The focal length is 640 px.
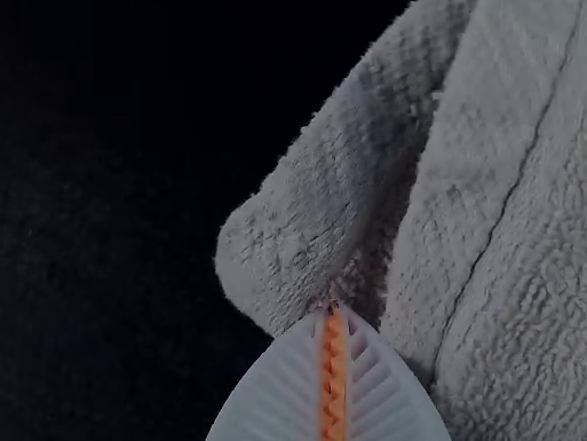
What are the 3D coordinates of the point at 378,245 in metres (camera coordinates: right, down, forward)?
(0.020, 0.006, 0.147)

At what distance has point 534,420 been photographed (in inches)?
4.83

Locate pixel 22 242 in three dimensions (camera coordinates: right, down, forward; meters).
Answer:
(-0.109, 0.009, 0.231)

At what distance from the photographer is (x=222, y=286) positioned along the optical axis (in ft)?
0.545

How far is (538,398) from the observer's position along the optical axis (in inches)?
4.85

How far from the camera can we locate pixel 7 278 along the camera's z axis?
0.754ft

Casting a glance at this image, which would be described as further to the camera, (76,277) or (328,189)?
(76,277)

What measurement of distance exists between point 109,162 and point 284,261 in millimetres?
98

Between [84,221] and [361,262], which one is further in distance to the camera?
[84,221]

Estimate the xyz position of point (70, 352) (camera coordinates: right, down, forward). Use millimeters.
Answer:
(-76, 44, 198)

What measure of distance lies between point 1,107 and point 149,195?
0.136 metres

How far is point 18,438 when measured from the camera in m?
0.201

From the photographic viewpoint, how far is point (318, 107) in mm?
177

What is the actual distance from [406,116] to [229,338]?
0.074 m

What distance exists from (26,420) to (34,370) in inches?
0.78

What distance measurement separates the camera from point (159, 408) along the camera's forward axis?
6.75 inches

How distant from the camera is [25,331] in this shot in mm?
214

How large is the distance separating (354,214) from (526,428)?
64mm

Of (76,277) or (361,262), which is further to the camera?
(76,277)

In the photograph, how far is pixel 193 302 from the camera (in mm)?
177

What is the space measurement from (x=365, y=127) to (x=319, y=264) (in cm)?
3.3
